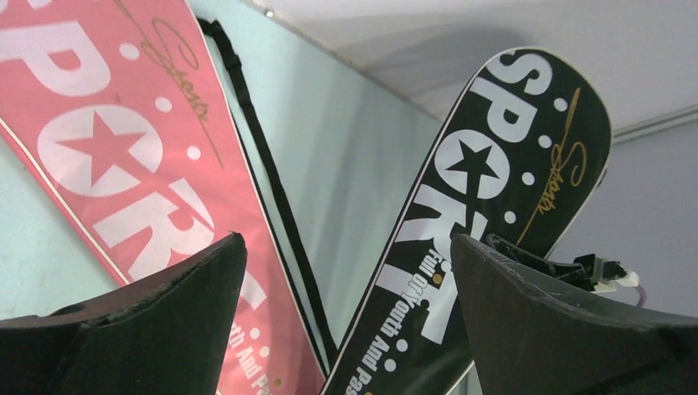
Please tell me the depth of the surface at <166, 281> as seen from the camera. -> 3.6 in
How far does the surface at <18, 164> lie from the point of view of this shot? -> 12.9 in
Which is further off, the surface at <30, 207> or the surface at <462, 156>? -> The surface at <462, 156>
